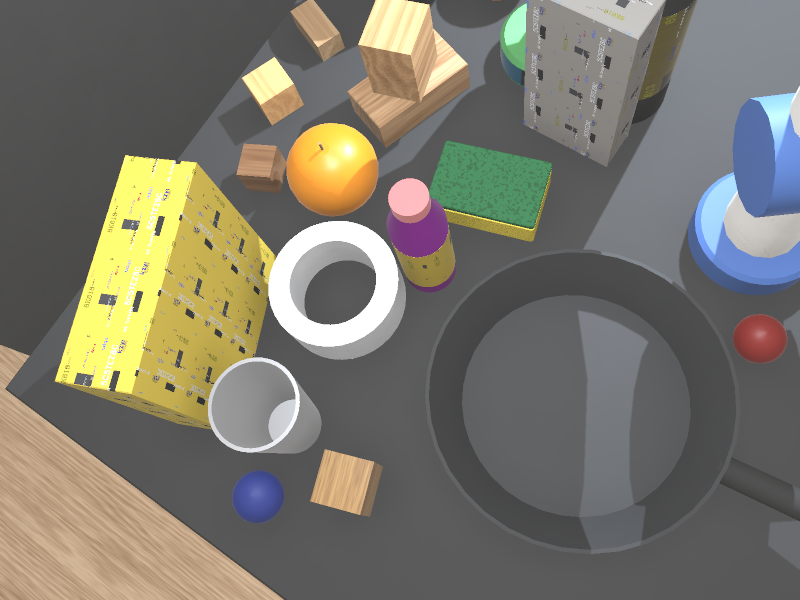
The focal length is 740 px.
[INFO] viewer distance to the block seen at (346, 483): 58.8 cm
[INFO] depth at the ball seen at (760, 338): 57.9 cm
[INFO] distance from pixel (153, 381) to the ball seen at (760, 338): 45.5 cm
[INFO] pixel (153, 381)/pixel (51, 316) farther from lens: Pixel (51, 316)
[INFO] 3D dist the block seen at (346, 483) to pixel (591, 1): 40.2 cm
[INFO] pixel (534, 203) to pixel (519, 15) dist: 19.6 cm
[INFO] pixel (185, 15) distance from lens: 96.7 cm
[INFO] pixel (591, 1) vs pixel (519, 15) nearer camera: Pixel (591, 1)
